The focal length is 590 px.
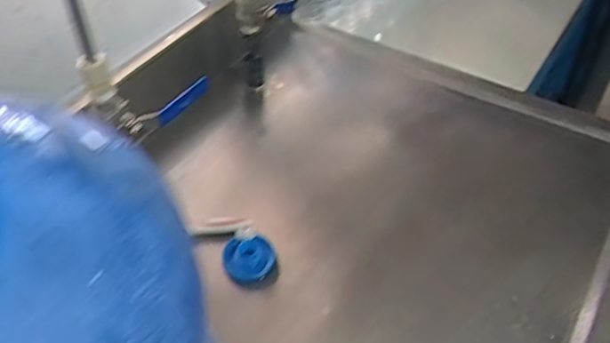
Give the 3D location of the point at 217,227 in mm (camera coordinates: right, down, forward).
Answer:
(-95, 61, 636)

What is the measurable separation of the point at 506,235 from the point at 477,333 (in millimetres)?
319

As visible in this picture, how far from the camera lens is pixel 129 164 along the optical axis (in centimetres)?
26.3

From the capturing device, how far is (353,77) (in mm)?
976

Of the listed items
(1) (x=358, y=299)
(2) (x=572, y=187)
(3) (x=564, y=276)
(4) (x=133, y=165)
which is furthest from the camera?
(3) (x=564, y=276)

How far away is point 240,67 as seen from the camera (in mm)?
817

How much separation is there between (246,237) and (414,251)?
0.206m

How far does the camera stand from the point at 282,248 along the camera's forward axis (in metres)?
0.724

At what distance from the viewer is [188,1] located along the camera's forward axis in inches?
34.09

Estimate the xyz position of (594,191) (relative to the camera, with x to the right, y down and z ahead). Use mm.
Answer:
(401, 28, 812)

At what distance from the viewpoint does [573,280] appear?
92.0 centimetres

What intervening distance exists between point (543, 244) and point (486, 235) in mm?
84

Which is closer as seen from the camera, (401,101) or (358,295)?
(358,295)

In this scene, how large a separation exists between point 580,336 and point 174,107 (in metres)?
0.467

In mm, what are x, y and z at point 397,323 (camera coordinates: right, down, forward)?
(109, 179, 686)

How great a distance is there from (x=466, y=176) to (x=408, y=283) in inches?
10.27

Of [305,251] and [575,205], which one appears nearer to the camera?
[305,251]

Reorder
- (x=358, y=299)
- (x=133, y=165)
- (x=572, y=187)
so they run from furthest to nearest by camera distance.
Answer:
(x=572, y=187)
(x=358, y=299)
(x=133, y=165)

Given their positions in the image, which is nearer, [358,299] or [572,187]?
[358,299]

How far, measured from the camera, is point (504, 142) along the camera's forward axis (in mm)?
819

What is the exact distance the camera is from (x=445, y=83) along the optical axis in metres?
0.833

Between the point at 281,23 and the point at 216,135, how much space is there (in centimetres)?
26.4

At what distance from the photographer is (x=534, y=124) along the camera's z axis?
0.792m
